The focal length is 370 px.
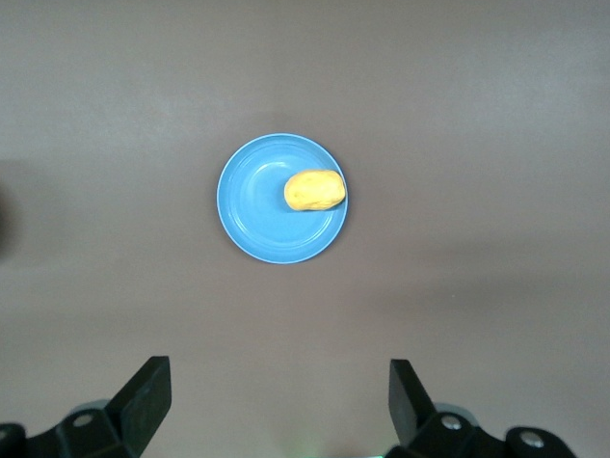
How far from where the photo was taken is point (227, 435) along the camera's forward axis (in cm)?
66.8

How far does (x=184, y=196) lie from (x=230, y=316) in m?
0.214

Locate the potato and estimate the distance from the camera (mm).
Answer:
(314, 191), 546 mm

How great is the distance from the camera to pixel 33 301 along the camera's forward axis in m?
0.631

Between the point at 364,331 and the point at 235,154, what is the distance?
1.170ft

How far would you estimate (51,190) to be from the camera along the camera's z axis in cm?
59.8

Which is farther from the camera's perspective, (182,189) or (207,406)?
(207,406)

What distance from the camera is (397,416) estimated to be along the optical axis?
0.133 metres

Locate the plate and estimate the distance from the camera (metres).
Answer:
[257,209], 0.589 metres

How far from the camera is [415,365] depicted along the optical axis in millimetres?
637

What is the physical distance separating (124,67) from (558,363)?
2.815ft

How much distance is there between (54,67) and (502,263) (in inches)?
30.21

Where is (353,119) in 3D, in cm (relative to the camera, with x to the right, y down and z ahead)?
(7.4, -16.8, 57.0)

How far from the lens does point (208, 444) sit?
672 mm

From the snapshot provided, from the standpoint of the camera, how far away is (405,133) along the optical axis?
0.572 metres

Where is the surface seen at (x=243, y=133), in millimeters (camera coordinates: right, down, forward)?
(-95, -147, 577)

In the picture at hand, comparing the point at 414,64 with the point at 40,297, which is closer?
the point at 414,64

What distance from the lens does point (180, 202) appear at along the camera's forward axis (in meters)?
0.597
